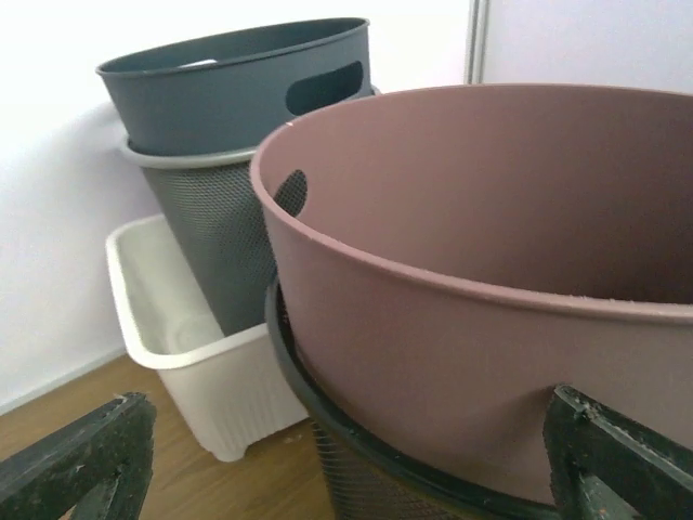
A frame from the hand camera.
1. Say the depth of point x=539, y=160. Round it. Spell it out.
twenty-six centimetres
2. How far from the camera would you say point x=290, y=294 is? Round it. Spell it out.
fourteen centimetres
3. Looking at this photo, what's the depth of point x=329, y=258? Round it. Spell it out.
eleven centimetres
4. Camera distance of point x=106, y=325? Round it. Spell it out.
fifty-five centimetres
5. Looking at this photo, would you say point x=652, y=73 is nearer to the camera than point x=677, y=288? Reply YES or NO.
NO
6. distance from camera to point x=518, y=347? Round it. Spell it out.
nine centimetres
